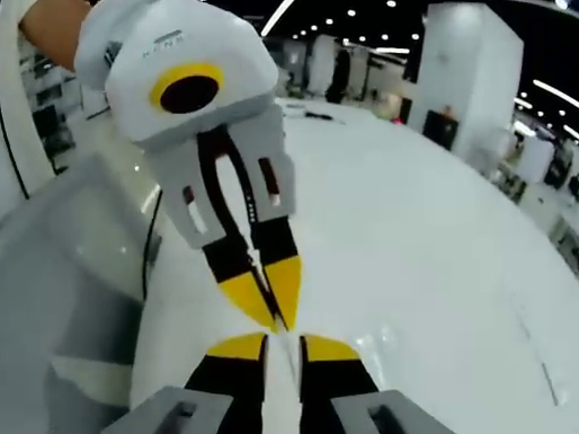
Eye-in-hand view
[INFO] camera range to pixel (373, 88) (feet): 13.6
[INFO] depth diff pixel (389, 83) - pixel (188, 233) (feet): 12.4
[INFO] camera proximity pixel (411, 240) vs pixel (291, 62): pixel (411, 240)
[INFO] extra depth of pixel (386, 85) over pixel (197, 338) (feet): 12.2
